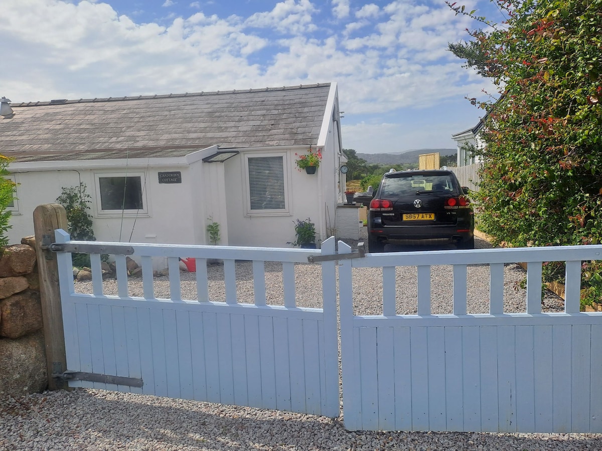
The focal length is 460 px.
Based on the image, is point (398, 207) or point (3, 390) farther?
point (398, 207)

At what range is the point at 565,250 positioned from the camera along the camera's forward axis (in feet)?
8.91

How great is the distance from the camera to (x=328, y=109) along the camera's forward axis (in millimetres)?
12797

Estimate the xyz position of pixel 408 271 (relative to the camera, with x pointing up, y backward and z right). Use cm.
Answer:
(-82, -826, 192)

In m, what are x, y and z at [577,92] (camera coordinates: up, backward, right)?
(1.05, -3.65, 2.18)

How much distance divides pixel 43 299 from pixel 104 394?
2.98ft

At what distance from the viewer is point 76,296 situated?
11.7ft

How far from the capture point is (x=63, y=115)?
15.2 meters

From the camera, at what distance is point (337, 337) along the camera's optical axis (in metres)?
2.96

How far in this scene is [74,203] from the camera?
9.96m

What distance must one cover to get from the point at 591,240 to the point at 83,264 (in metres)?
9.12

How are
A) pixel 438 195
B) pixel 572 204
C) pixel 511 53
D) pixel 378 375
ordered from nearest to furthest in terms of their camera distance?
1. pixel 378 375
2. pixel 572 204
3. pixel 511 53
4. pixel 438 195

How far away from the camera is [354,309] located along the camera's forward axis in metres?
5.94

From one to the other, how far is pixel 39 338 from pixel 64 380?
0.41m

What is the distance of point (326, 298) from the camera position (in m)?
2.90

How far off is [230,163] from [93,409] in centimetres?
869

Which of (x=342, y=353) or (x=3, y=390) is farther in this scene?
(x=3, y=390)

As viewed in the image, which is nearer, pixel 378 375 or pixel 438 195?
pixel 378 375

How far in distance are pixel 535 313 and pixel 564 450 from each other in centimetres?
83

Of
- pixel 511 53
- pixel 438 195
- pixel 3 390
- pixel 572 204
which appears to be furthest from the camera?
pixel 438 195

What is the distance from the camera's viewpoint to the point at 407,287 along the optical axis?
22.9ft

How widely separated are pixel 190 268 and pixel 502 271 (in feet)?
24.7

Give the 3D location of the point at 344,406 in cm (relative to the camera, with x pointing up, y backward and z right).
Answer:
(-116, -297, 28)
